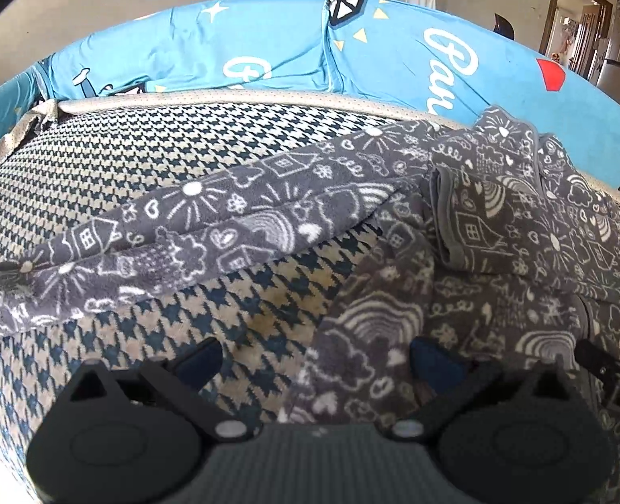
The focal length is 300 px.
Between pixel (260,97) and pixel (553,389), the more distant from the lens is pixel (260,97).
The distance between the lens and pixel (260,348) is 16.3 centimetres.
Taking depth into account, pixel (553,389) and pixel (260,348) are 14.6 centimetres apart.
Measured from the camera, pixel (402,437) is 5.5 centimetres away.
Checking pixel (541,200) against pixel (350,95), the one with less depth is pixel (541,200).
